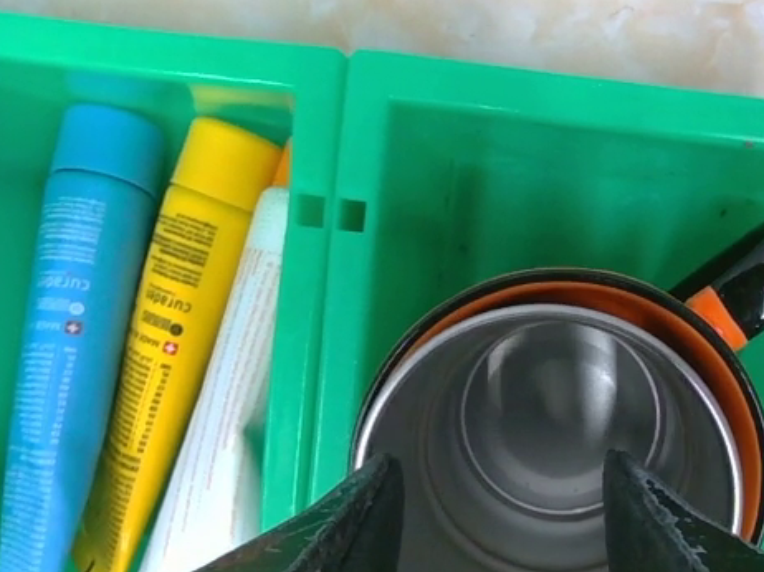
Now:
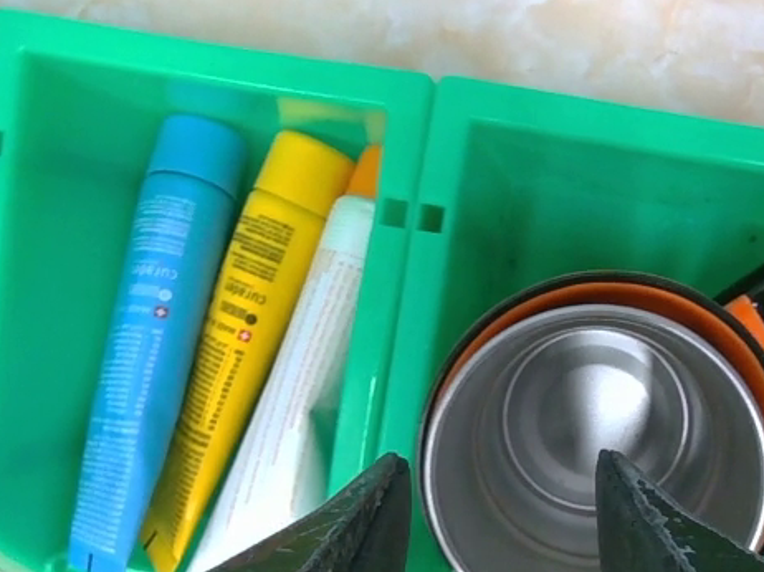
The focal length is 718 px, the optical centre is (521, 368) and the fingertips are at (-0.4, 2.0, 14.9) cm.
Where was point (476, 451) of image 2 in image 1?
[425, 461]
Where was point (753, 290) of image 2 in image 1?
[720, 278]
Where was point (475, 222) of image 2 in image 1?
[410, 211]
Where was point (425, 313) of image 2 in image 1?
[351, 322]
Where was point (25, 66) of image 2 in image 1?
out of view
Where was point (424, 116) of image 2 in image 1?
[336, 100]
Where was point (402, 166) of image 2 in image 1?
[316, 157]
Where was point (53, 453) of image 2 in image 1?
out of view
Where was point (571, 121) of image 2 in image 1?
[502, 95]
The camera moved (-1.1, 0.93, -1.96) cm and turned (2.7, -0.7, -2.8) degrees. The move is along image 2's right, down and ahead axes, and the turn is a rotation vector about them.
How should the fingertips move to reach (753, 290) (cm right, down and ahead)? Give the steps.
Same point in image 1: (720, 278)
Lens distortion: small
With the camera's turn undone = (720, 278) rotated by (-2.7, 0.7, 2.8) degrees = (732, 322)
Shift in y = 322 - 290 = 32 px
Pixels from centre = 322 - 368 = -46 px
Depth = (focal length × move down - pixels from centre × move ahead) / shift = (718 × 0.93 - (-46) × (-1.96)) / 32 = (667.74 - 90.16) / 32 = 577.58 / 32 = 18.0 cm
Right of the camera = (x - centre x) × depth / focal length = (753 - 521) × 18.0 / 718 = 5.8 cm
Down from the camera = (y - centre y) × depth / focal length = (290 - 368) × 18.0 / 718 = -2.0 cm
From the fingertips = (right, down, depth) - fingertips = (5.8, -2.0, 18.0) - (-0.4, 2.0, 14.9) = (6.2, -4.0, 3.1) cm
Would closing now pinch that exact spot? no
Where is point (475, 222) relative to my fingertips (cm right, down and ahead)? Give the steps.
Same point in image 1: (410, 211)
Lens distortion: small
With the camera's turn undone = (410, 211) rotated by (-2.7, 0.7, 2.8) degrees = (427, 241)
Shift in x = 427 - 475 = -48 px
Pixels from centre = 427 - 521 = -94 px
Depth = (focal length × move right - pixels from centre × move ahead) / shift = (718 × (-1.1) - (-94) × (-1.96)) / (-48) = (-789.8 - 184.24) / (-48) = -974.04 / (-48) = 20.3 cm
Right of the camera = (x - centre x) × depth / focal length = (475 - 521) × 20.3 / 718 = -1.3 cm
Down from the camera = (y - centre y) × depth / focal length = (222 - 368) × 20.3 / 718 = -4.1 cm
From the fingertips = (right, down, depth) - fingertips = (-1.3, -4.1, 20.3) - (-0.4, 2.0, 14.9) = (-0.9, -6.1, 5.4) cm
Would closing now pinch that exact spot? no
